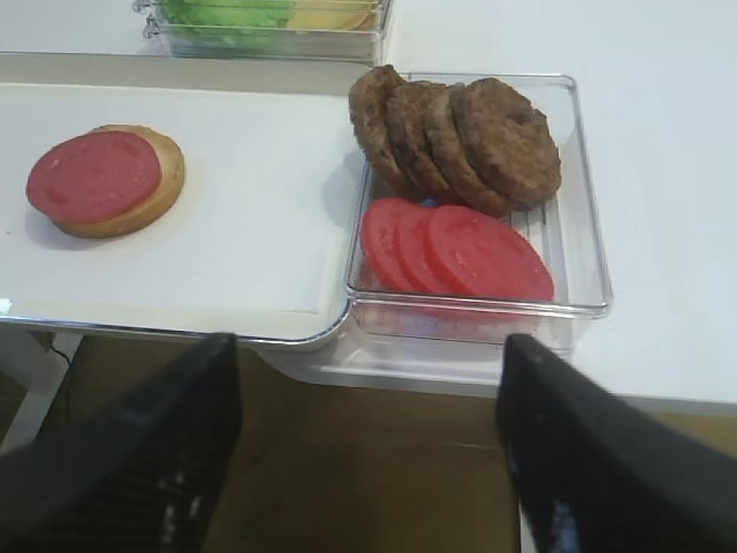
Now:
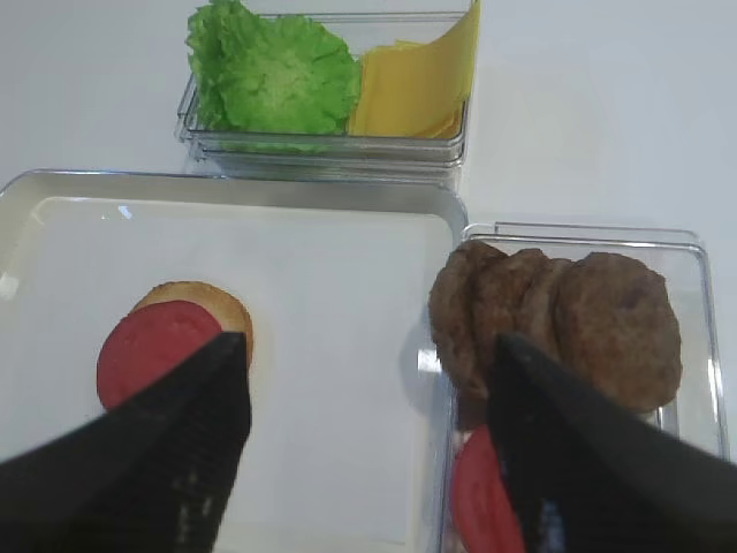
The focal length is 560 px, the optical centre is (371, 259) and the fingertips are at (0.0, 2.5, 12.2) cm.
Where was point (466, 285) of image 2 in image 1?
[381, 88]
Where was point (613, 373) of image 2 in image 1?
[501, 151]
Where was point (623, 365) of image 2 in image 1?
[511, 152]
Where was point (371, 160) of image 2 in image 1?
[304, 44]
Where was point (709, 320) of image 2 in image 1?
[583, 149]
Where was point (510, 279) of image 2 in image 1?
[417, 90]
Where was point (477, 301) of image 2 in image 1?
[390, 97]
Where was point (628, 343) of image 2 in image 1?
[516, 143]
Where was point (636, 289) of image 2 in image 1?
[521, 114]
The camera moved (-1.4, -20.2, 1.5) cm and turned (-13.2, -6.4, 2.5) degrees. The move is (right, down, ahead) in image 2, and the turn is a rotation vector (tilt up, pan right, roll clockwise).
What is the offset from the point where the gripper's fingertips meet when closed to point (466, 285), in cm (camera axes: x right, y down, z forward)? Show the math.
Match in image 1: (381, 88)
Lens distortion: small
With the camera's turn undone = (381, 88) rotated by (13.2, 6.4, -2.5) degrees = (437, -71)
Disparity in y = -71 - 285 = -356 px
Pixels from centre = -71 - 259 = -330 px
Depth = (focal length * move down - pixels from centre * move ahead) / disparity = (560 * (-20.2) - (-330) * 1.5) / (-356) = (-11312 - (-495)) / (-356) = -10817 / (-356) = 30.4 cm
Right of the camera = (x - centre x) * depth / focal length = (466 - 371) * 30.4 / 560 = 5.2 cm
Down from the camera = (y - centre y) * depth / focal length = (285 - 259) * 30.4 / 560 = 1.4 cm
From the fingertips = (right, down, depth) - fingertips = (5.2, 1.4, 30.4) - (0.0, 2.5, 12.2) = (5.2, -1.1, 18.2) cm
Would the fingertips close on that exact spot? no
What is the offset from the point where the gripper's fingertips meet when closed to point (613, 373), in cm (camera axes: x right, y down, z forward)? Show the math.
Match in image 1: (501, 151)
Lens distortion: small
With the camera's turn undone = (501, 151) rotated by (13.2, 6.4, -2.5) degrees = (574, -6)
Disparity in y = -6 - 373 = -379 px
Pixels from centre = -6 - 259 = -265 px
Depth = (focal length * move down - pixels from centre * move ahead) / disparity = (560 * (-20.2) - (-265) * 1.5) / (-379) = (-11312 - (-397.5)) / (-379) = -10914.5 / (-379) = 28.8 cm
Right of the camera: about 12.3 cm
Down from the camera: about 5.8 cm
From the fingertips = (right, down, depth) - fingertips = (12.3, 5.8, 28.8) - (0.0, 2.5, 12.2) = (12.3, 3.3, 16.6) cm
Would the fingertips close on that exact spot? no
